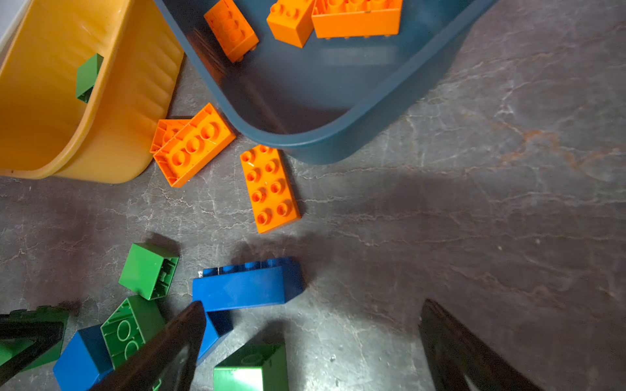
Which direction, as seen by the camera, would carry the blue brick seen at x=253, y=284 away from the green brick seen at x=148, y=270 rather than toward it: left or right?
right
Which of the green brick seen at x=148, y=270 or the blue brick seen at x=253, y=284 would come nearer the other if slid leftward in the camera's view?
the blue brick
